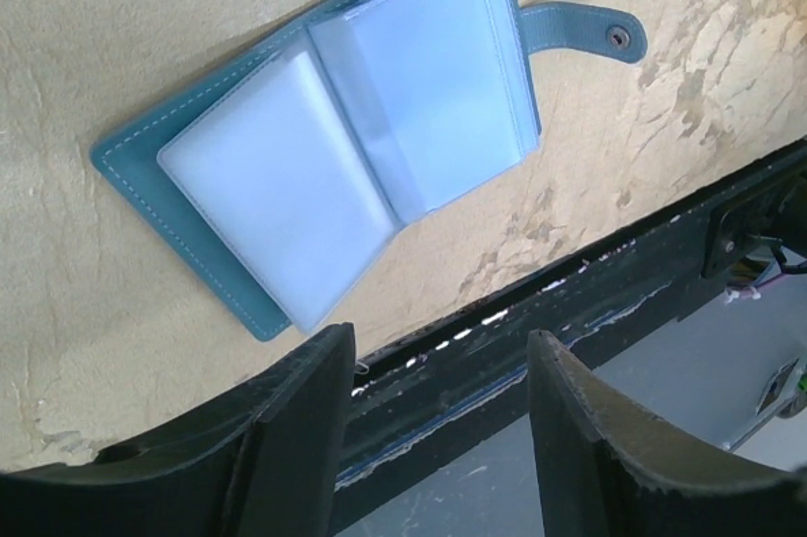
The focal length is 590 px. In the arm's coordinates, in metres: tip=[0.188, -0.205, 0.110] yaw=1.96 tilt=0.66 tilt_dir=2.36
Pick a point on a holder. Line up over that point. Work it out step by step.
Holder: at (335, 170)
Where the gripper would land: (305, 198)
Gap right in the image ≈ 0.015 m
Gap up in the image ≈ 0.002 m
Image right, in the arm's axes = (cos(yaw), sin(yaw)) = (cos(1.96), sin(1.96)) = (-0.379, 0.925)
Image up, in the arm's axes = (-sin(yaw), cos(yaw)) = (-0.925, -0.379)
Move = gap right · image right + gap up · image up = 0.015 · (-0.379, 0.925) + 0.002 · (-0.925, -0.379) = (-0.008, 0.013) m
Target = tip + move = (0.188, -0.205) + (-0.008, 0.013) = (0.180, -0.192) m
Distance to move = √((-0.008)² + 0.013²) = 0.015 m
Lined up before the move (within 0.02 m)? 0.015 < 0.02, so yes
